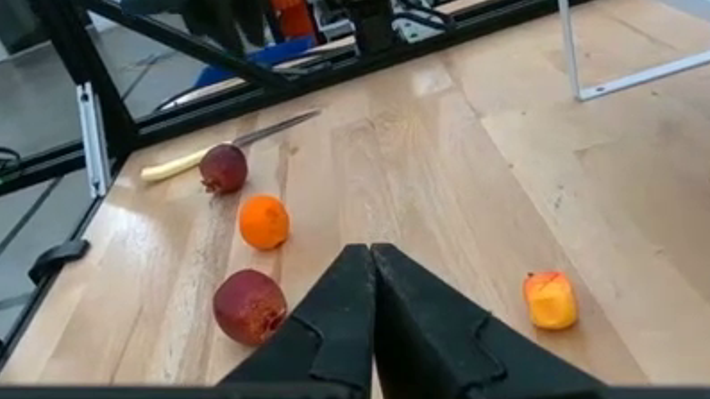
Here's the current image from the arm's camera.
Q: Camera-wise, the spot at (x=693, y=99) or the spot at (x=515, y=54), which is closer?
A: the spot at (x=693, y=99)
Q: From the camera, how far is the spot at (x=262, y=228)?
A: 0.447 metres
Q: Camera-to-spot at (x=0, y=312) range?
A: 2.181 metres
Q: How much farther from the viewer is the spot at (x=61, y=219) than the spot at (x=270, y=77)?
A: 2.054 metres
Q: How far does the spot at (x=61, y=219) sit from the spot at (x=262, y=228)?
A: 2.715 metres
